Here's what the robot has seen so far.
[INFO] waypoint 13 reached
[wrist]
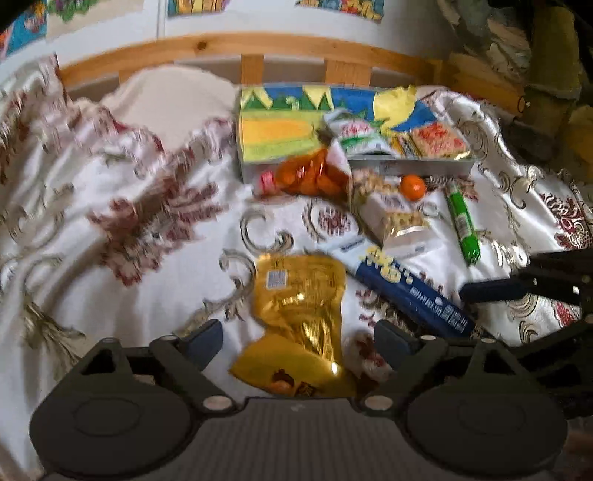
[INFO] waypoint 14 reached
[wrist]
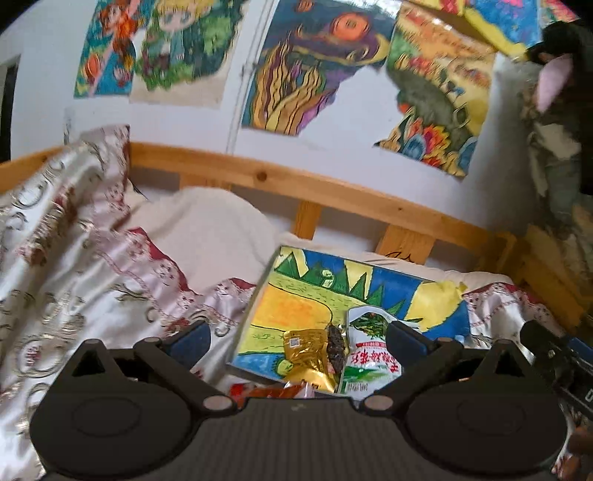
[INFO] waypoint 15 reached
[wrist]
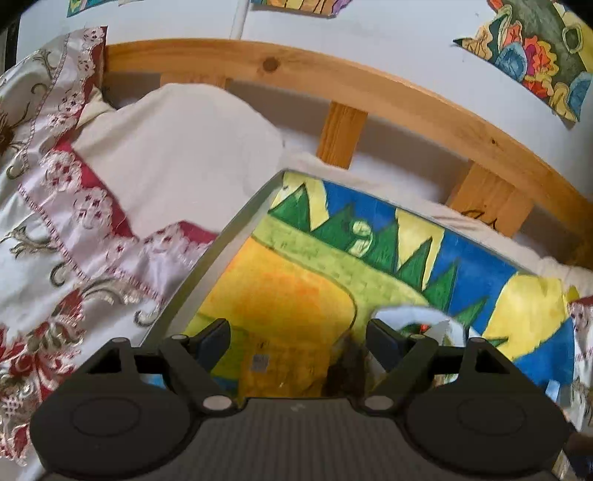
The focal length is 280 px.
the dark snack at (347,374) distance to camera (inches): 7.2
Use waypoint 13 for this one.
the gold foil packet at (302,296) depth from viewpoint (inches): 6.7
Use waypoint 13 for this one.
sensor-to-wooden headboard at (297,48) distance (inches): 18.1
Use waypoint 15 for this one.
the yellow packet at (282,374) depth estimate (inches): 7.0
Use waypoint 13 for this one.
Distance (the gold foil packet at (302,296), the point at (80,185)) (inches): 9.8
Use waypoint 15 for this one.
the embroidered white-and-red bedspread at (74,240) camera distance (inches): 7.9
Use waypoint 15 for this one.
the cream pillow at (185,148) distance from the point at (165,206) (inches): 2.7
